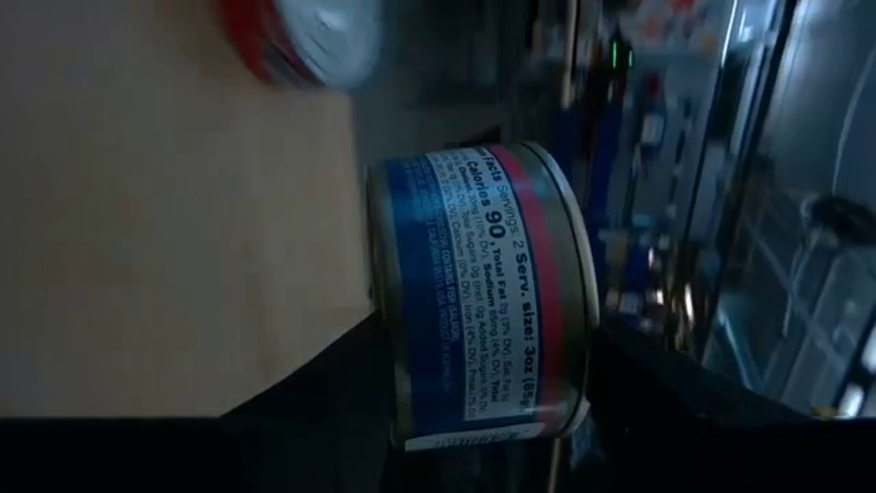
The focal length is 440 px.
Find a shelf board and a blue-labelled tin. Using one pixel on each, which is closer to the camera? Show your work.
Shelf board: pixel (138, 206), depth ≈ 15.9 cm
Blue-labelled tin: pixel (472, 293), depth ≈ 8.6 cm
Depths: 8.6 < 15.9
Closer to the camera: blue-labelled tin
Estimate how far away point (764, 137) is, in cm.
308.3
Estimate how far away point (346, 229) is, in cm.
29.0
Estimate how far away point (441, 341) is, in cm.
8.5
